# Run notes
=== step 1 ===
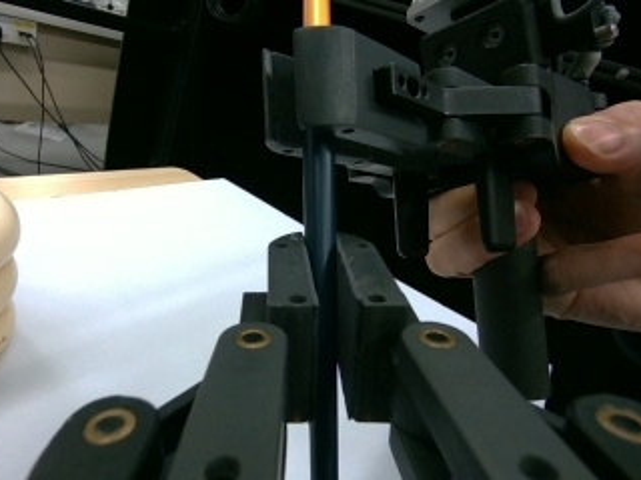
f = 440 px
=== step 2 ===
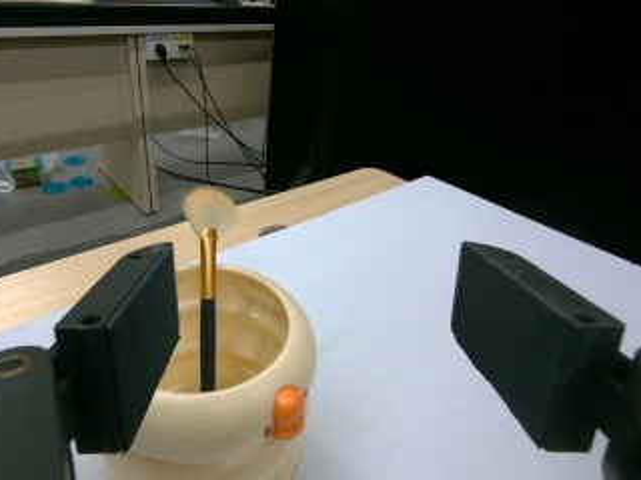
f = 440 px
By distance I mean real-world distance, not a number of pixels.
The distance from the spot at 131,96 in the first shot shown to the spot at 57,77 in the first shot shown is 35 cm.
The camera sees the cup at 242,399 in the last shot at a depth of 16 cm.
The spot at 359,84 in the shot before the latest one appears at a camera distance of 8 cm.
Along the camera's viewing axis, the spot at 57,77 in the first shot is 144 cm out.
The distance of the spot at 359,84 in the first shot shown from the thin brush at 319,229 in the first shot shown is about 3 cm.
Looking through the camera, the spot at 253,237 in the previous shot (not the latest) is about 52 cm away.
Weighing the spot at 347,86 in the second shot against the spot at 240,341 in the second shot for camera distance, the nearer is the spot at 240,341 in the second shot.
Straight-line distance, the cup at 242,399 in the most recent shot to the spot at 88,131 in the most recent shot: 148 cm.
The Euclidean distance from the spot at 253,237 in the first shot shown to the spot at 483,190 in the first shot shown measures 40 cm.
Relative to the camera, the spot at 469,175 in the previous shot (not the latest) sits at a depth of 16 cm.
